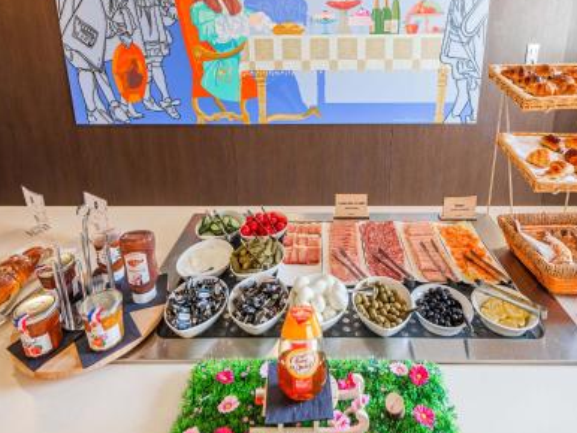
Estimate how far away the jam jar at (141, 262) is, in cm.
133.7
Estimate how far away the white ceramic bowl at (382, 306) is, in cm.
131.8
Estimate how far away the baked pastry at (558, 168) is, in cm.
140.1
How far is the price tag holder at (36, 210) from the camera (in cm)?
182.3
